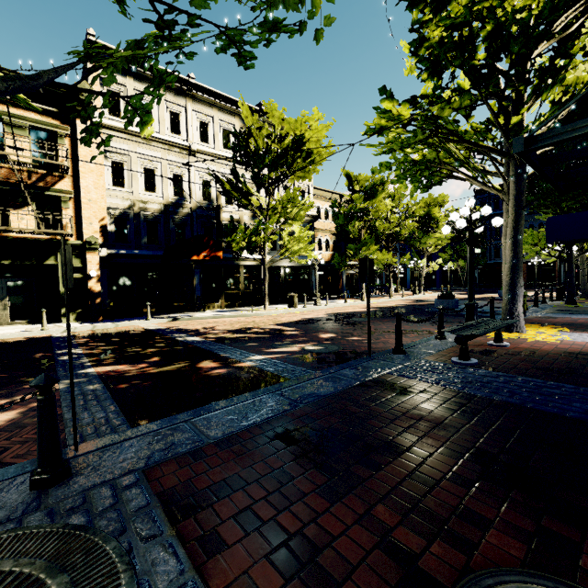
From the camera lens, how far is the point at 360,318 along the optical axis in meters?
13.4

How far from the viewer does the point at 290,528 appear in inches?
74.5

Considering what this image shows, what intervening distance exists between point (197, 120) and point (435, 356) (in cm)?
1997

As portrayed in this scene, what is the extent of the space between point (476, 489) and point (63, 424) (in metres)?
4.57

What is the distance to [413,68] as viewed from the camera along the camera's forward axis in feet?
38.3

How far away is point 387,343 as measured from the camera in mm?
7969

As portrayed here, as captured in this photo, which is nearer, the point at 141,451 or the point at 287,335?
the point at 141,451

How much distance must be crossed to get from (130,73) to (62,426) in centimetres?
1960

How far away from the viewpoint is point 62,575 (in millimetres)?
1600

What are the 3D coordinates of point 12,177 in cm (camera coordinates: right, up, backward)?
(-1239, 511, -1294)

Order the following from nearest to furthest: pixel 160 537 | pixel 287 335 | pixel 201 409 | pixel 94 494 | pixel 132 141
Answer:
pixel 160 537, pixel 94 494, pixel 201 409, pixel 287 335, pixel 132 141

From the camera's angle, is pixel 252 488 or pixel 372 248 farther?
pixel 372 248

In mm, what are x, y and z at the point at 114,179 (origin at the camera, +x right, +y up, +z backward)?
(-9718, 6189, -15906)

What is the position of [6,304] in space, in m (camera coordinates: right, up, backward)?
(-13.14, -0.48, -13.45)

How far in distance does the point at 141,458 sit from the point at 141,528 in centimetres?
89

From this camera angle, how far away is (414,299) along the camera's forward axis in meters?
25.5

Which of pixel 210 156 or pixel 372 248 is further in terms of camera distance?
pixel 372 248

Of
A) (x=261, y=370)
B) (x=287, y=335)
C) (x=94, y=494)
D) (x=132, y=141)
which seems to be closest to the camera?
(x=94, y=494)

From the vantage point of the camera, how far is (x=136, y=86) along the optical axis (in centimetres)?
1639

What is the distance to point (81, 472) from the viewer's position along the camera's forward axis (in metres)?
2.52

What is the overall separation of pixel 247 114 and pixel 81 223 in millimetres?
10196

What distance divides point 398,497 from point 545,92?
26.7 ft

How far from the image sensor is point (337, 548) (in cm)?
174
